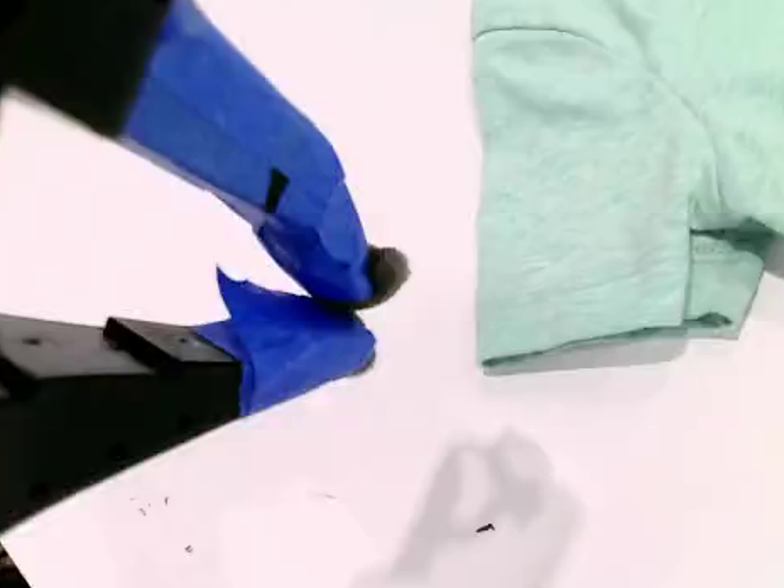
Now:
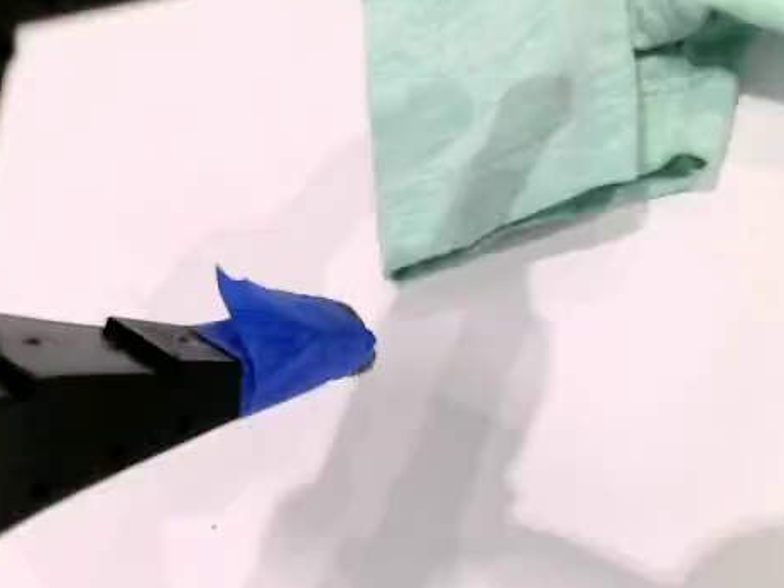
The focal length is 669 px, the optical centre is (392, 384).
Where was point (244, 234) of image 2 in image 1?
[364, 172]
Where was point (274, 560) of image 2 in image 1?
[344, 429]
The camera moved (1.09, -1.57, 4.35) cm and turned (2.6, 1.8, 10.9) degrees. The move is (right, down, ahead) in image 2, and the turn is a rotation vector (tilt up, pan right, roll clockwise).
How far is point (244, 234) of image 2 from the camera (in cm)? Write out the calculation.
Match in image 1: (364, 172)
Lens distortion: small
Without the rotation = (364, 172) rotated by (-2.6, -1.8, -10.9) degrees = (307, 215)
Shift in x = 307 − 244 = 63 px
Pixels from centre = 307 − 392 = -85 px
Depth = (focal length × move right − pixels from centre × move ahead) ÷ shift = (669 × 1.09 − (-85) × 4.35) ÷ 63 = (729.21 − (-369.75)) ÷ 63 = 1098.96 ÷ 63 = 17.4 cm
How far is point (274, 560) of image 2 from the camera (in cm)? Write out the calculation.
Match in image 1: (344, 429)
Lens distortion: small
Without the rotation = (344, 429) rotated by (-2.6, -1.8, -10.9) degrees = (335, 470)
Shift in y = 470 − 560 = -90 px
Pixels from centre = 470 − 384 = 86 px
Depth = (focal length × move down − pixels from centre × move ahead) ÷ shift = (669 × (-1.57) − 86 × 4.35) ÷ (-90) = (-1050.33 − 374.1) ÷ (-90) = -1424.43 ÷ (-90) = 15.8 cm
